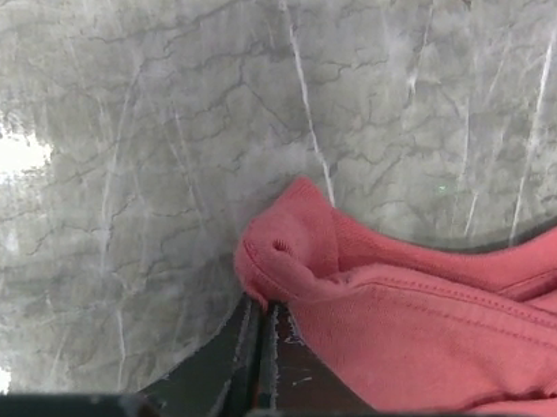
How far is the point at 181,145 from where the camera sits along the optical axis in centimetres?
14.2

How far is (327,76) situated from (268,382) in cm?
9.5

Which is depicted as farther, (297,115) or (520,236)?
(520,236)

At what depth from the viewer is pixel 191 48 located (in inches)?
5.49

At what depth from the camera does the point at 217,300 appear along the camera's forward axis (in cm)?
15.1

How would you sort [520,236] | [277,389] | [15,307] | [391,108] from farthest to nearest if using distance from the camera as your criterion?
[520,236]
[391,108]
[15,307]
[277,389]

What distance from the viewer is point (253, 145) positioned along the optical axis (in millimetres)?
148

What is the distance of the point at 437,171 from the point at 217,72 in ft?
0.244

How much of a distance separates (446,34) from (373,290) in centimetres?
7.9

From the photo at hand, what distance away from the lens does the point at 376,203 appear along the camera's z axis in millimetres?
162

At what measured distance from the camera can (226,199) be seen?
14.8cm

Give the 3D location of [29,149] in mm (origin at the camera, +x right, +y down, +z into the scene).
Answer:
(-60, -14, 131)

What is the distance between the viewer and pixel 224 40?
14.2cm

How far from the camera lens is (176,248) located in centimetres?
14.5

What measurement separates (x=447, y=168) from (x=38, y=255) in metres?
0.121

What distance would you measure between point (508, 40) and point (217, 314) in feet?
0.404

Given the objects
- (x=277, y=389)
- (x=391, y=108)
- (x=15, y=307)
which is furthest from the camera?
(x=391, y=108)

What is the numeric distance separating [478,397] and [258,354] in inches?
4.42

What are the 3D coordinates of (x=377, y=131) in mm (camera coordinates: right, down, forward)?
(29, -23, 159)

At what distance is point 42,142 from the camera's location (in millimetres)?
132

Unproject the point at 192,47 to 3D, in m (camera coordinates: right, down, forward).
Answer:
(-0.022, -0.041, 0.140)

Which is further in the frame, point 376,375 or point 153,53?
point 376,375

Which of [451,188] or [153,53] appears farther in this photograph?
[451,188]
